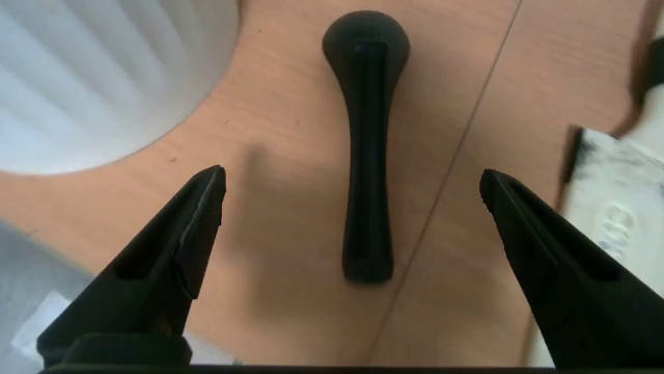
Input: Hey, which is nearer the camera, pixel (537, 32) or the utensil near (362, 145)?
Output: utensil near (362, 145)
Input: the depth at pixel (464, 68) in cm? No need to be exact.
Output: 17
Input: what is distance of pixel (394, 125) to the camera
[cm] No need to be exact.
Output: 16
Input: Let me know the depth of pixel (158, 123). [cm] No need to be exact.
Output: 16
Input: What distance is there between pixel (144, 127) and the utensil near (362, 145) in cm? No need to be exact.
Output: 10
Input: Let me know the depth of pixel (514, 81). [cm] No need to be exact.
Output: 17
